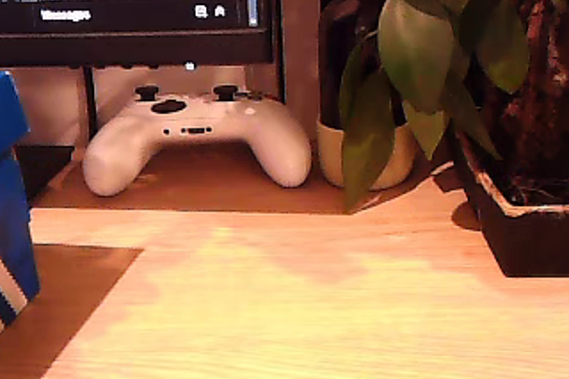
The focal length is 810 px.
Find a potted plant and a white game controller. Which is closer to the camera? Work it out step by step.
Potted plant: pixel (534, 34), depth: about 40.9 cm
White game controller: pixel (159, 120), depth: about 56.5 cm
Compare the depths: 40.9 < 56.5
Closer: potted plant
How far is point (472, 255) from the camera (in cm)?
45.7
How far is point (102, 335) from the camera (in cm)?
41.1
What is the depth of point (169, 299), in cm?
43.8
